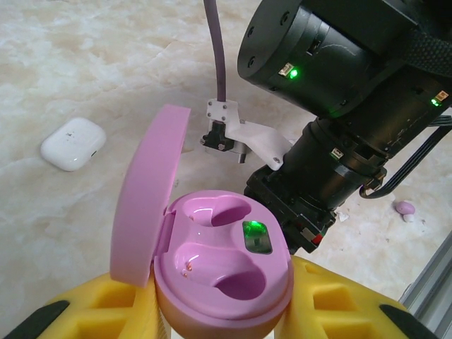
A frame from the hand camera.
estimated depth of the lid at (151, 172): 5.9 centimeters.
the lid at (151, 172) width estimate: 1.0 centimeters.
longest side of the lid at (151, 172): 4.8 centimeters.
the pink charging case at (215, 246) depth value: 8.1 centimeters.
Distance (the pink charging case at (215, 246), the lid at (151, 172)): 3.3 centimeters.
